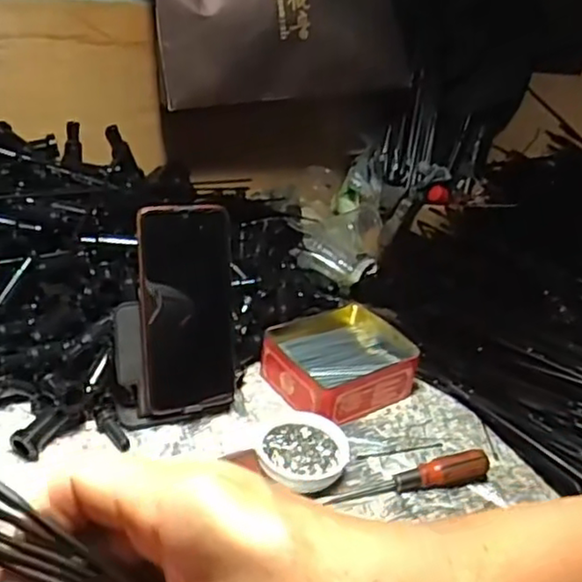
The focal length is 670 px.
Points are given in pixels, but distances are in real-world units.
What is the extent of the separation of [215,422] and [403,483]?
0.549 feet

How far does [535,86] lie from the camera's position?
954 millimetres

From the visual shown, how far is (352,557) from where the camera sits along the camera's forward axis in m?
0.18

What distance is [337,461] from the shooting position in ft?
1.76

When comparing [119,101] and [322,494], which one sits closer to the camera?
[322,494]

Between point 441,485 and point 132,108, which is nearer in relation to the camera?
point 441,485

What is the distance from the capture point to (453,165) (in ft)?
3.06

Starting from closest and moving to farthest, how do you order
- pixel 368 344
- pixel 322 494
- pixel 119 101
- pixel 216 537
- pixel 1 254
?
pixel 216 537
pixel 322 494
pixel 1 254
pixel 368 344
pixel 119 101

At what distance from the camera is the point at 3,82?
700 millimetres

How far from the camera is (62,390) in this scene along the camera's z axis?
52.8 cm

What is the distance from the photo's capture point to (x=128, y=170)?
0.78m

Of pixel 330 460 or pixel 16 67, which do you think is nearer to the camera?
pixel 330 460

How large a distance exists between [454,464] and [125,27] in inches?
22.05

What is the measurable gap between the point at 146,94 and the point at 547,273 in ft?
1.58

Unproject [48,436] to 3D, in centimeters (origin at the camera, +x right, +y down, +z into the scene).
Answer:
(-19.3, 11.6, 53.5)

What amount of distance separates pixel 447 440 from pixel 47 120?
53.3 centimetres

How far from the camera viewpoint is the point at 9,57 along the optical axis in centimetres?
69.4

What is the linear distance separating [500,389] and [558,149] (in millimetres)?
391

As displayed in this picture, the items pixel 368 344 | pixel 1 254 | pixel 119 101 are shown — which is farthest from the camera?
pixel 119 101

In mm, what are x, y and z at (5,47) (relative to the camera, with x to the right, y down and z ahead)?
(-291, -248, 690)

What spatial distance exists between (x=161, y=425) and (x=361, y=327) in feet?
0.78

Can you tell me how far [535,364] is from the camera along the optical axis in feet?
2.17

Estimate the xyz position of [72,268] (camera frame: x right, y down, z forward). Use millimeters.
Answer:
(-207, -21, 638)
